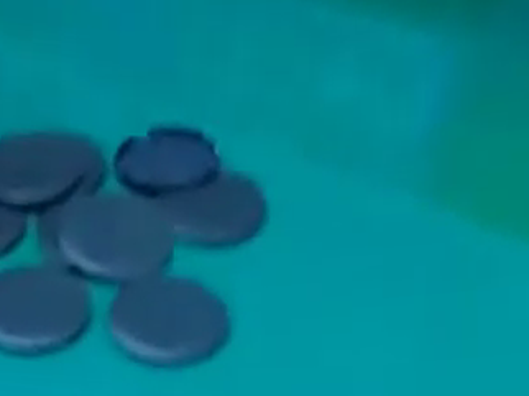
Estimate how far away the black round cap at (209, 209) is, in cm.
57.3
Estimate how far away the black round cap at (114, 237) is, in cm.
56.5
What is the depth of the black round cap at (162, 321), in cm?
53.1
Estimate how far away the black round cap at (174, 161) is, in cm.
60.2
